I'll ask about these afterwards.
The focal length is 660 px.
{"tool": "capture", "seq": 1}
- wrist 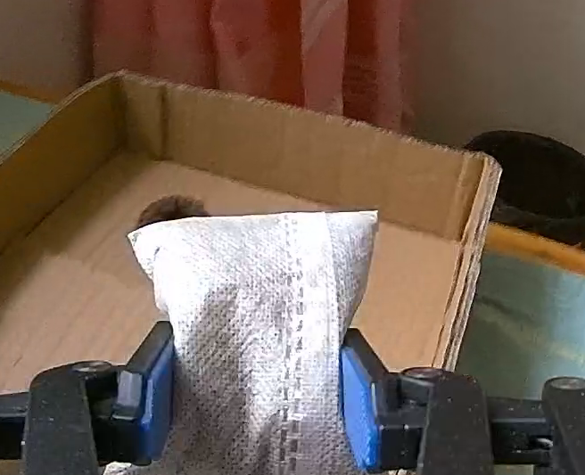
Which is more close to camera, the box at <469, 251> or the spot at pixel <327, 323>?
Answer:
the spot at pixel <327, 323>
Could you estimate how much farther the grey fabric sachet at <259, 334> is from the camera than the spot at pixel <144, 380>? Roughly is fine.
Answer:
1 inch
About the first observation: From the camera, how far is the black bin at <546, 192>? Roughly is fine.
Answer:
43 inches
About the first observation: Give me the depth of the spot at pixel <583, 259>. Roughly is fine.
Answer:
17 inches
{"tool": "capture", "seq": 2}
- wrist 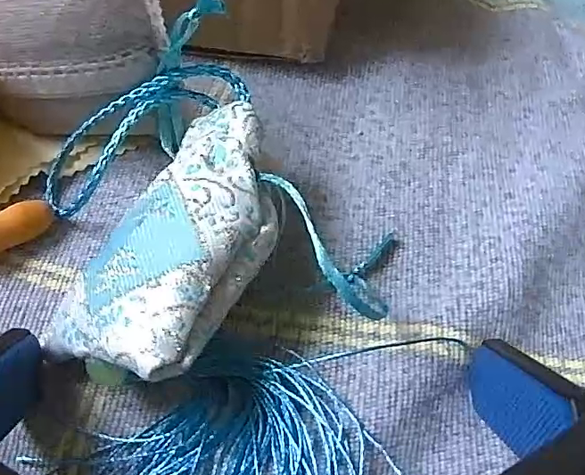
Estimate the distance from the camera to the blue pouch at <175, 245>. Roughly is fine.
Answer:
6 inches
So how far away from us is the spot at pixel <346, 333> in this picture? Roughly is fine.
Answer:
6 inches
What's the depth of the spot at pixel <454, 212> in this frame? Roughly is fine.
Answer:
7 inches
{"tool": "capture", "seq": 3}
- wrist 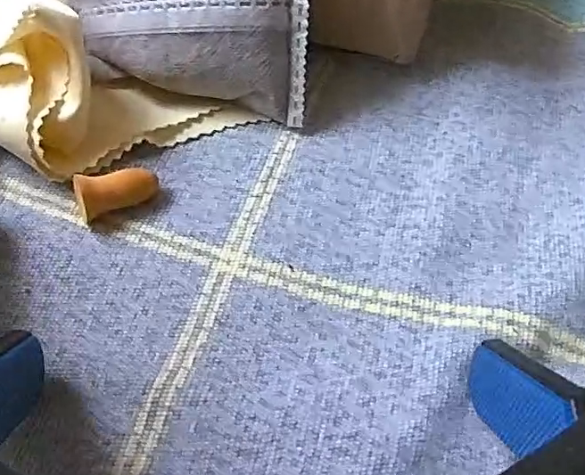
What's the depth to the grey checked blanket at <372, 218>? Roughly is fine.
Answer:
7 inches
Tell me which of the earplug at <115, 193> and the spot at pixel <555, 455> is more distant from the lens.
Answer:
the earplug at <115, 193>
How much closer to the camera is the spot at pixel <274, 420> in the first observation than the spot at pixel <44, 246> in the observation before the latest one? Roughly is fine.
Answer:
2 inches
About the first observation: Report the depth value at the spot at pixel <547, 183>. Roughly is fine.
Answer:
43 inches
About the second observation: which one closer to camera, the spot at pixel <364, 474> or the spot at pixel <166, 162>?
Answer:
the spot at pixel <364, 474>
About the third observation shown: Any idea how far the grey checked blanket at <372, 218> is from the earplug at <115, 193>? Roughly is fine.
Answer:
3 inches
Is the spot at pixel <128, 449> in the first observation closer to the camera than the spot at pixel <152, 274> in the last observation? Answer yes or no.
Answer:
yes
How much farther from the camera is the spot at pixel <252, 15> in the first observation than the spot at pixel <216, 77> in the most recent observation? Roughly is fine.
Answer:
20 inches
